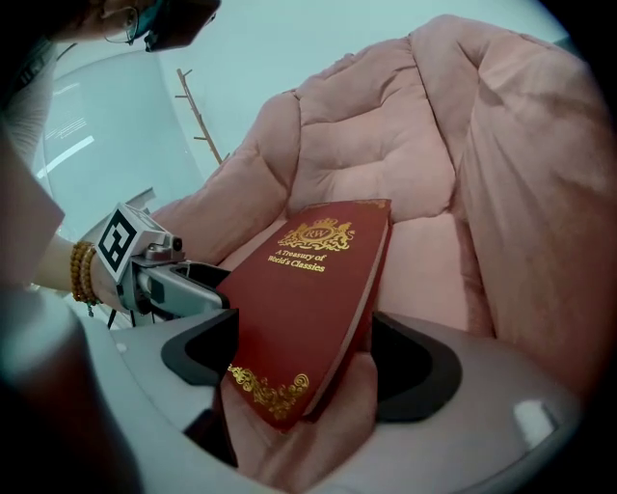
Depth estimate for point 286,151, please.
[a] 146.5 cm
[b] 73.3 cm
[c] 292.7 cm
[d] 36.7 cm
[d]
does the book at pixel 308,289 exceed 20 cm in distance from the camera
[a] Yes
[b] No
[b]
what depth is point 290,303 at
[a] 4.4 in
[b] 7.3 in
[a]
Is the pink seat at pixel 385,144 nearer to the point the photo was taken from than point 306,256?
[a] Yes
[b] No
[b]
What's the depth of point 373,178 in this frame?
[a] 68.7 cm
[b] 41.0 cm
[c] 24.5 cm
[c]
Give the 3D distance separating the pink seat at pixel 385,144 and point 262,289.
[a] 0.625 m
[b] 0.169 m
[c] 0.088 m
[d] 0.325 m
[d]
